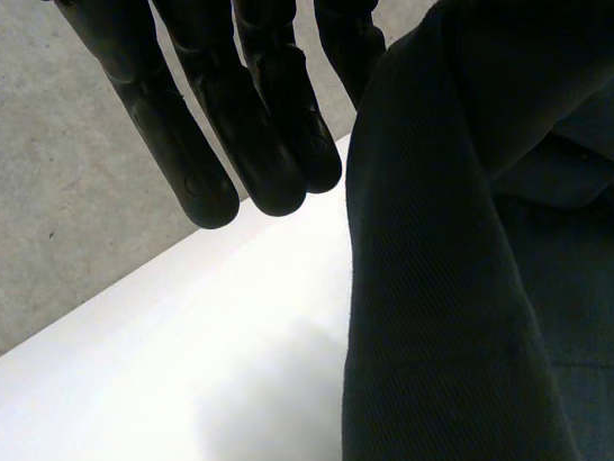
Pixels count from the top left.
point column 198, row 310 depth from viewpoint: 43 cm.
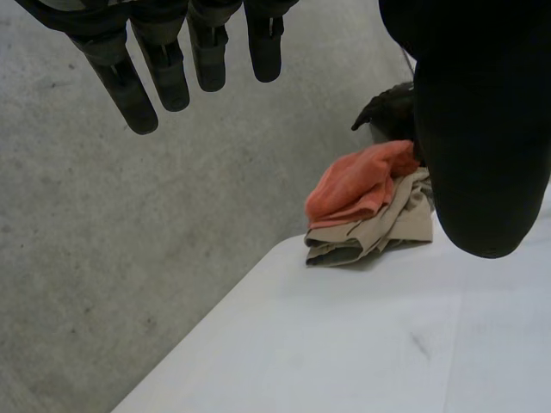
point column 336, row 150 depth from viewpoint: 139 cm.
